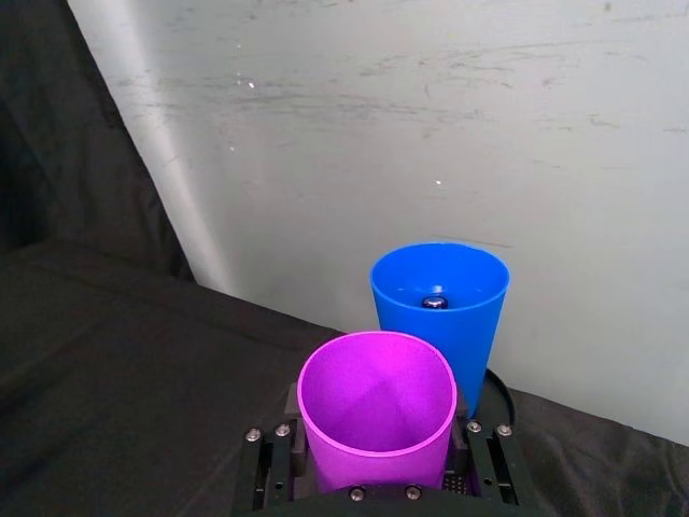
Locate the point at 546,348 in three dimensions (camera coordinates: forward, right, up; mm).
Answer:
(672, 323, -142)

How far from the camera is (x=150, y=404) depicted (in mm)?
383

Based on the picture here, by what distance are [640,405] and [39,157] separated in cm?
105.3

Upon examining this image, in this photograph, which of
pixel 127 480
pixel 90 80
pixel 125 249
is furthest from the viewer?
pixel 125 249

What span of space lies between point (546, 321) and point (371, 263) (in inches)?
11.79

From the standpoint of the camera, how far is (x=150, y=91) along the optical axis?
826 mm

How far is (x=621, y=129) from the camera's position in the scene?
46.5 centimetres

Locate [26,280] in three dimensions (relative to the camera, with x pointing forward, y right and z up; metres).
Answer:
(0.600, -0.454, -0.031)

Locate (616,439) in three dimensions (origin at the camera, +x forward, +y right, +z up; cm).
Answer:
(30.0, 19.5, -12.9)

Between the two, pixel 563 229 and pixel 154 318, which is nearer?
pixel 154 318

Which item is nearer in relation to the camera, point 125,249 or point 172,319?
point 172,319

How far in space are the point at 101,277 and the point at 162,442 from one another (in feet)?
1.066

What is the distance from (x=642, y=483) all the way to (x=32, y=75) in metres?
0.917

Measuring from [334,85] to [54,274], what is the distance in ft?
1.603

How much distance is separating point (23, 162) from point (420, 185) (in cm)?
65.5

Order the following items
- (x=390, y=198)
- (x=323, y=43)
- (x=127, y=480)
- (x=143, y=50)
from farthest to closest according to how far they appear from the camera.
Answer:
(x=143, y=50)
(x=390, y=198)
(x=323, y=43)
(x=127, y=480)

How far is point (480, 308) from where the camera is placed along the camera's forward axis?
7.03 inches

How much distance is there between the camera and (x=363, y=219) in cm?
72.2

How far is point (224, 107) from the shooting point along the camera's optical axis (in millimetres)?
748

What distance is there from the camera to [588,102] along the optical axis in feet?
1.533

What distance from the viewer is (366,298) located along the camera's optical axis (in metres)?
0.829

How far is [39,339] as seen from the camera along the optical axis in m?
0.481
